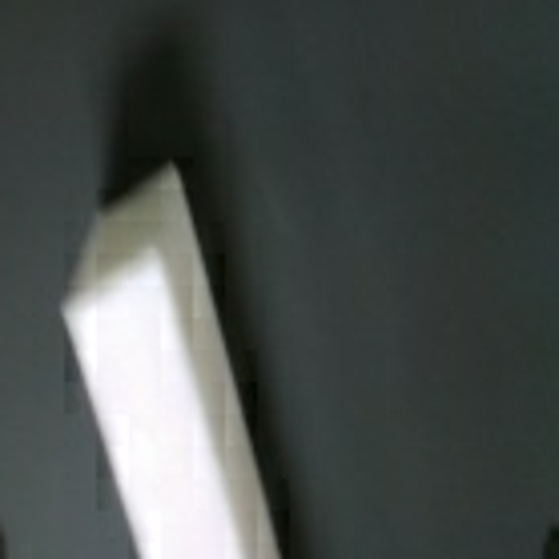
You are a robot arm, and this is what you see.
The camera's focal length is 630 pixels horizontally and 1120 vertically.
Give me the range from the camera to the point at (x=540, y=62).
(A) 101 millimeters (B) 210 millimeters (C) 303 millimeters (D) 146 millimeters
D
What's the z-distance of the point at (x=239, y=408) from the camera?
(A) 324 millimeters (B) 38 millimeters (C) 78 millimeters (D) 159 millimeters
D
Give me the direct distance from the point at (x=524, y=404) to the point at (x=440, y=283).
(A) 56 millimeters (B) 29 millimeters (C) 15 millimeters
B
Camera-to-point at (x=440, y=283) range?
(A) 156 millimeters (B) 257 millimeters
A
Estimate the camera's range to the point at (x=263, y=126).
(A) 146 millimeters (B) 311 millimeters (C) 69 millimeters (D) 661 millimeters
A
